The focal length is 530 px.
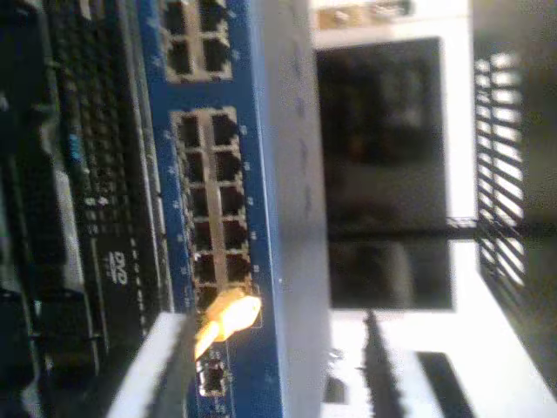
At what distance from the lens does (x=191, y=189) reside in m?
0.22

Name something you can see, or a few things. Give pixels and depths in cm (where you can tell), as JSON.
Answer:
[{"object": "blue network switch", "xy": [262, 219], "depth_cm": 21.6}, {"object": "cable", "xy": [228, 316]}]

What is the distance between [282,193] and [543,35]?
0.23 m

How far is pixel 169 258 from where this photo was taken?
22.4 centimetres

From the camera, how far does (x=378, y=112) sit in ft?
2.39

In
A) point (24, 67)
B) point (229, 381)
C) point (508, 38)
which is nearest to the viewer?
point (24, 67)

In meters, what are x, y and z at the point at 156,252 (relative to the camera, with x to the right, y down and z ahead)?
(-0.052, 0.018, 0.216)

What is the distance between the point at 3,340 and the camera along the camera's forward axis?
0.760ft

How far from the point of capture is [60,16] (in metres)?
0.20

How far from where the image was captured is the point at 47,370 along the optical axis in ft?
0.76

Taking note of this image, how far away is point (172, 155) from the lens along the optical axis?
0.21m

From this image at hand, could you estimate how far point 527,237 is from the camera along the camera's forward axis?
0.41 m

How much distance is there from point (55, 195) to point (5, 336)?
0.07 meters

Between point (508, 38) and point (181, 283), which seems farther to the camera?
point (508, 38)

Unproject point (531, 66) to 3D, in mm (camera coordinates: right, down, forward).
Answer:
(173, -99, 375)

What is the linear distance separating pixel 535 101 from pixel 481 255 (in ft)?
0.83

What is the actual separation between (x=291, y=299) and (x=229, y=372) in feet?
0.15

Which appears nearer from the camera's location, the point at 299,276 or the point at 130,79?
the point at 130,79
